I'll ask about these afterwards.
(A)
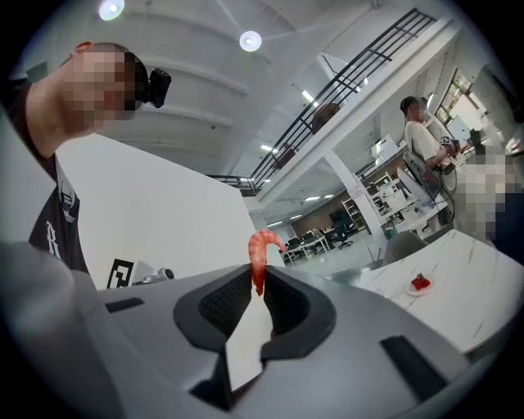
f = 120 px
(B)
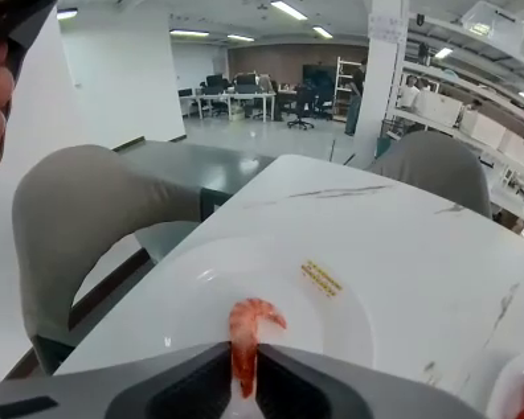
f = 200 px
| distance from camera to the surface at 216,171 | 2.43 metres. |
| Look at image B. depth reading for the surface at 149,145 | 3.42 metres. |
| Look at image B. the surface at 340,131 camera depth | 4.94 metres. |
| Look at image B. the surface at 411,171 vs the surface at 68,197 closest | The surface at 68,197. |
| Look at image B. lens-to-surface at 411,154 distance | 0.49 metres. |
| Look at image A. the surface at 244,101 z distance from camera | 3.41 metres. |
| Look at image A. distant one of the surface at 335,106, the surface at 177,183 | The surface at 335,106. |
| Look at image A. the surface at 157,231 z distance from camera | 0.76 metres. |
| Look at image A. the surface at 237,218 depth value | 1.33 metres. |
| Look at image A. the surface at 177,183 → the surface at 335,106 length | 3.33 metres. |
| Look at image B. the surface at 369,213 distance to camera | 0.21 metres. |
